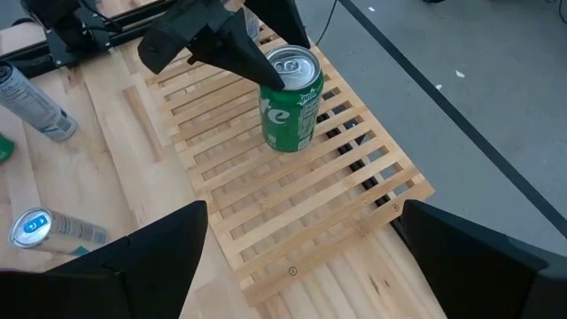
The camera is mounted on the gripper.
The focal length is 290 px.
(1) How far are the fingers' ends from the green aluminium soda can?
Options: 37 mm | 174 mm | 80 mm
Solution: 174 mm
